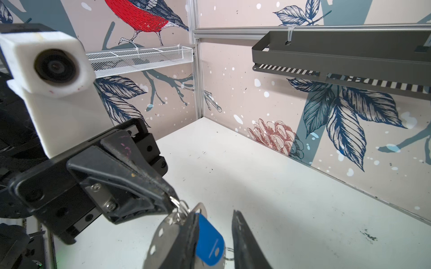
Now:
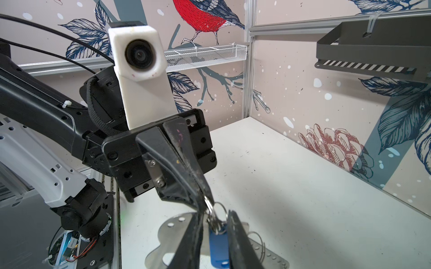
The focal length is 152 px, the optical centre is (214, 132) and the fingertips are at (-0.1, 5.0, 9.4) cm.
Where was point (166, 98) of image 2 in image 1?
[98, 112]
